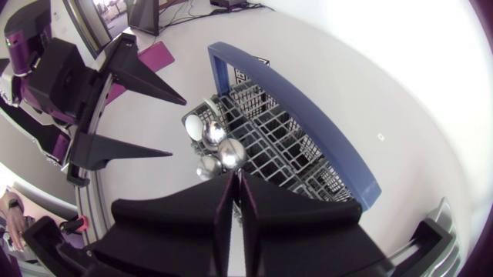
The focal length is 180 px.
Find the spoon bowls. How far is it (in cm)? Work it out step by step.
Position in the image: (222, 151)
Edges: (220, 159), (244, 146)
Apparent size = √((244 − 220)² + (159 − 146)²) = 27 px
True size ≈ 2.8 cm
Depth = focal length × true size ÷ apparent size = 180 × 2.8 ÷ 27 = 18.7 cm
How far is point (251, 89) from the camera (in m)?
0.25
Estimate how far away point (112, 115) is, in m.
0.44
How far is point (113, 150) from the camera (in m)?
0.12
